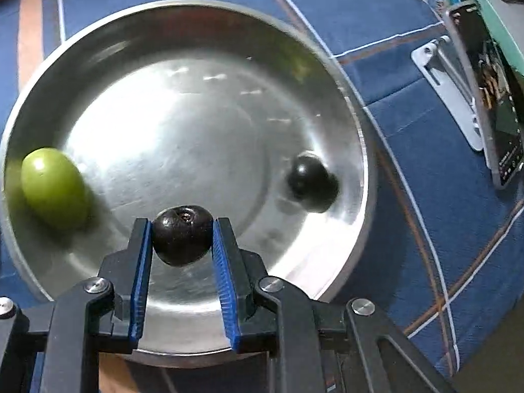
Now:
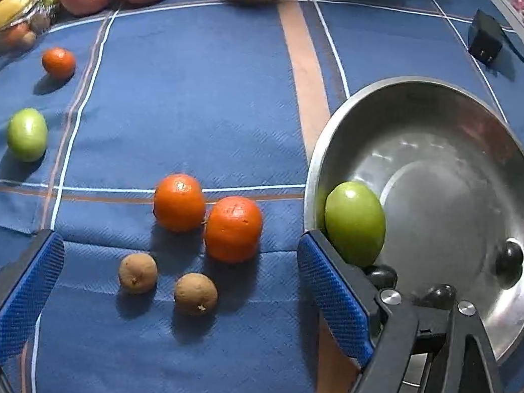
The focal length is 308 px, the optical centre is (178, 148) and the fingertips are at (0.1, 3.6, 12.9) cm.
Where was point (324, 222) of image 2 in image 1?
[22, 195]
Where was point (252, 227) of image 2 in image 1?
out of view
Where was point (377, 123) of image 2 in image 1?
[87, 75]
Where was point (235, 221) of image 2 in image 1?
out of view
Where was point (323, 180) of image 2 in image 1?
[15, 156]
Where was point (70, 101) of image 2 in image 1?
out of view
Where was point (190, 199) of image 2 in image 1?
out of view
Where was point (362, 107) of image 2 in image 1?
[57, 68]
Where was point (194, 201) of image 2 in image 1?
out of view
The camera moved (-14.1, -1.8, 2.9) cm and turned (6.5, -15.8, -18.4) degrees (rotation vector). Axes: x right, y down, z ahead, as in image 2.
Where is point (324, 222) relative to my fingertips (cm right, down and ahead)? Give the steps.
In image 1: (22, 195)
Lens distortion: too large to triangulate
Estimated depth: about 16.5 cm
Right of the camera: about 8.7 cm
Down from the camera: about 4.4 cm
From the fingertips = (right, down, depth) - fingertips = (8.7, 4.4, 16.5) - (0.1, 3.6, 12.9) = (8.6, 0.8, 3.6) cm
Between the fingers? no
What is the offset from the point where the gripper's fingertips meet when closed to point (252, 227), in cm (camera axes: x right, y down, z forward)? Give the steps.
In image 1: out of view, so can't triangulate
Estimated depth: about 16.3 cm
Right of the camera: about 4.1 cm
Down from the camera: about 4.4 cm
From the fingertips = (right, down, depth) - fingertips = (4.1, 4.4, 16.3) - (0.1, 3.6, 12.9) = (4.0, 0.8, 3.4) cm
Between the fingers? no
